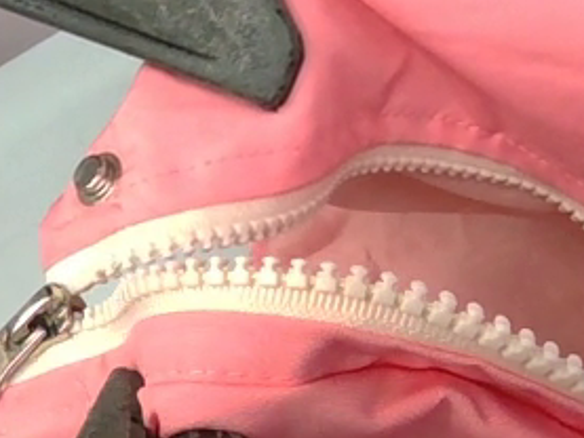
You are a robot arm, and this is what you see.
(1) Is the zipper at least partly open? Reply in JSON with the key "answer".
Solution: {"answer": "yes"}
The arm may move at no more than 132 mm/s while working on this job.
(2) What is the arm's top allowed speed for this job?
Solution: The arm's top allowed speed is 132 mm/s.
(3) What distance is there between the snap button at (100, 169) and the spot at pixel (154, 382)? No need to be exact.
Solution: 46 mm
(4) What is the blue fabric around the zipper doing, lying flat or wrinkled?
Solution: Fabric is pink, and wrinkled.
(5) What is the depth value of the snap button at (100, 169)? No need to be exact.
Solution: 159 mm
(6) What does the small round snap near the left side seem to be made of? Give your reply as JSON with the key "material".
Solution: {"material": "metal"}
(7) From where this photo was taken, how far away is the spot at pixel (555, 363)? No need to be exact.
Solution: 146 mm
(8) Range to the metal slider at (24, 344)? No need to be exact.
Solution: 150 mm
